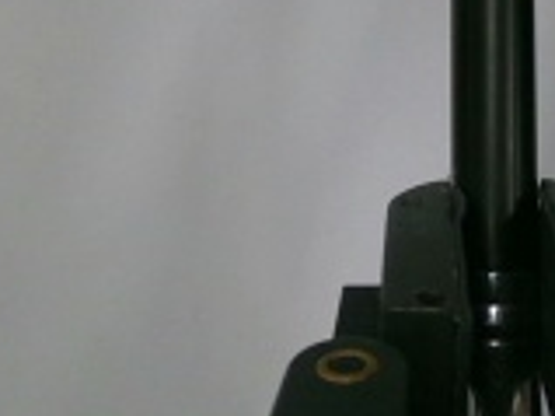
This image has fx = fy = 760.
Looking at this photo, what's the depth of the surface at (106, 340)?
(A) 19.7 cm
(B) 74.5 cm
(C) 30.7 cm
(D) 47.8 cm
(A) 19.7 cm
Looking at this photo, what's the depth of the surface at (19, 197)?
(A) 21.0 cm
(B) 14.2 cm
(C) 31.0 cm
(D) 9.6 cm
(A) 21.0 cm
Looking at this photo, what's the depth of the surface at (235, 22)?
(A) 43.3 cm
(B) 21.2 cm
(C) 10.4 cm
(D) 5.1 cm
(B) 21.2 cm
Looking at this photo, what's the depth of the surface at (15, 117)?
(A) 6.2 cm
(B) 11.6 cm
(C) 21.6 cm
(C) 21.6 cm
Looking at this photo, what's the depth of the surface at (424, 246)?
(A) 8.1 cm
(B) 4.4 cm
(A) 8.1 cm
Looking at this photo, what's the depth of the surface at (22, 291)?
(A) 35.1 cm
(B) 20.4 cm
(B) 20.4 cm
